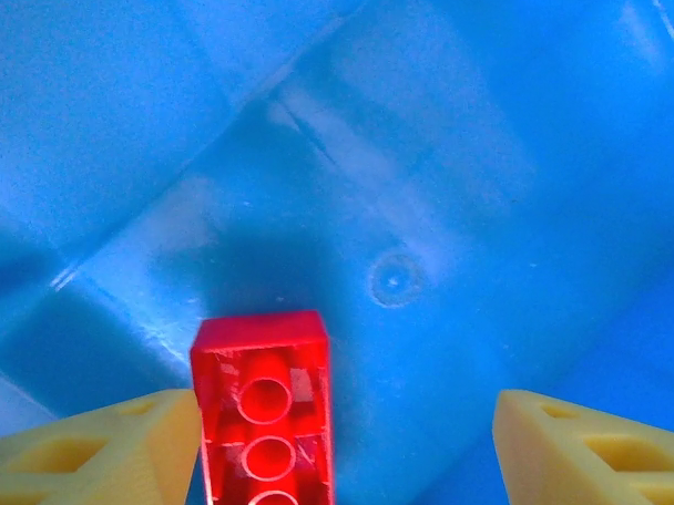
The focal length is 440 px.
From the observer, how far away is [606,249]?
0.452 feet

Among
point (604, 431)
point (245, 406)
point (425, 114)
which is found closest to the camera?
point (604, 431)

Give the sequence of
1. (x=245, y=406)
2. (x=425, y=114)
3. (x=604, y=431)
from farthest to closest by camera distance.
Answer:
(x=425, y=114)
(x=245, y=406)
(x=604, y=431)

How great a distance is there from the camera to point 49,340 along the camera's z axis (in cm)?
11.6

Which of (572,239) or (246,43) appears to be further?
(572,239)

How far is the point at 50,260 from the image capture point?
112 millimetres

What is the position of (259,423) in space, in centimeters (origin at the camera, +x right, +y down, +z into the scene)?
(-1.7, 3.8, 9.8)

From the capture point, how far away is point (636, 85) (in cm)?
12.9

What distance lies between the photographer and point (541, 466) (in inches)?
2.82

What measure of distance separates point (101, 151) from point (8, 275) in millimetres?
41

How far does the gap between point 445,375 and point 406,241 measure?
0.046 m

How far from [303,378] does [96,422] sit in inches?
1.82

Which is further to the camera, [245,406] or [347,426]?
[347,426]

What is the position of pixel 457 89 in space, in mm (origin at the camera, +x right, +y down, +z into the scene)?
(34, -46, 120)

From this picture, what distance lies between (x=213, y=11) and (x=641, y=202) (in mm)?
138

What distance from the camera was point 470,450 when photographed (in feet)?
0.473

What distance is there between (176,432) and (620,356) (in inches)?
5.18

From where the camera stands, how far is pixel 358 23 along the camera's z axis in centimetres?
11.3

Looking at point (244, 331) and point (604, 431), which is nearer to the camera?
point (604, 431)

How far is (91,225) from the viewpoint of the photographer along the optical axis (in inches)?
4.41

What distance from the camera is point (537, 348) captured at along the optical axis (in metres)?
0.140

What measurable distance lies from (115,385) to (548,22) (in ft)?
0.522

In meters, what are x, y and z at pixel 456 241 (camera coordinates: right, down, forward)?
(0.036, -0.003, 0.130)
